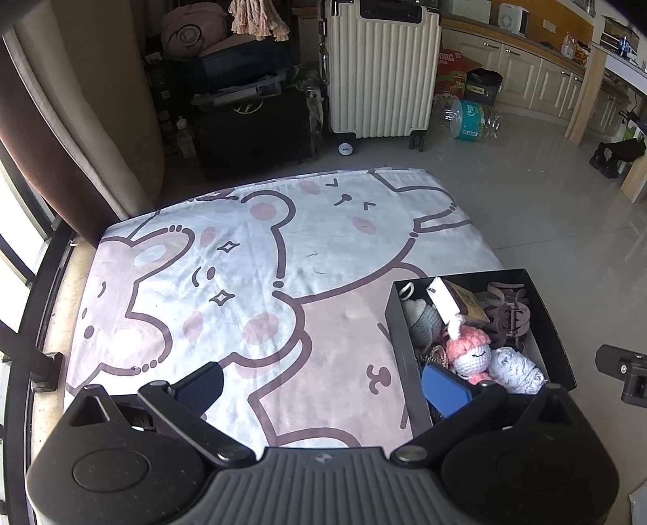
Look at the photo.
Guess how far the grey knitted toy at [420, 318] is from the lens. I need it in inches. It's about 12.6 inches away.
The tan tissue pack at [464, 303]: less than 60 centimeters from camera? Yes
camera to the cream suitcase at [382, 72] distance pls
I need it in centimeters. Approximately 71.3 centimeters.
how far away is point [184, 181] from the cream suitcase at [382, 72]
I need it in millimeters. Roughly 699 millimeters.
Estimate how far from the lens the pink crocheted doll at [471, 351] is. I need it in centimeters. It's about 28.9 centimeters away.
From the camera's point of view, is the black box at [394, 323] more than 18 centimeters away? Yes
